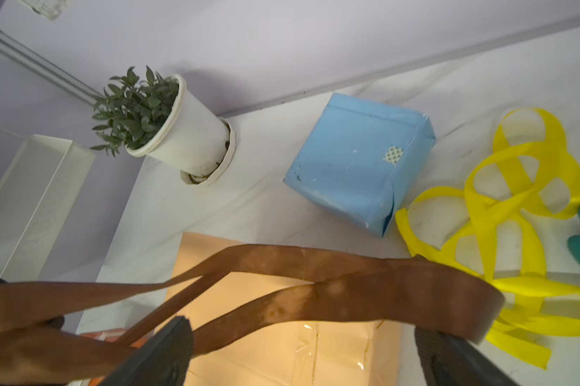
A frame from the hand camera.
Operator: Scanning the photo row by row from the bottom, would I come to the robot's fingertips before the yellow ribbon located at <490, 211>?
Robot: yes
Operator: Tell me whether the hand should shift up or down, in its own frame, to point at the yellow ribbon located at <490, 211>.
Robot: down
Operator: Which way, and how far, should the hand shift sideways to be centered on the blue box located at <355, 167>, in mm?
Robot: 61 millimetres right
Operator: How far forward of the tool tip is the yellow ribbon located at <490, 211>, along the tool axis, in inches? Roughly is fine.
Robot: 6 inches
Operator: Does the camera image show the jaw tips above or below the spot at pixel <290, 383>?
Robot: above
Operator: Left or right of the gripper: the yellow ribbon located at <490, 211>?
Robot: right
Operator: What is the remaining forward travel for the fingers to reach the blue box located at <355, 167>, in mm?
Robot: 196 millimetres
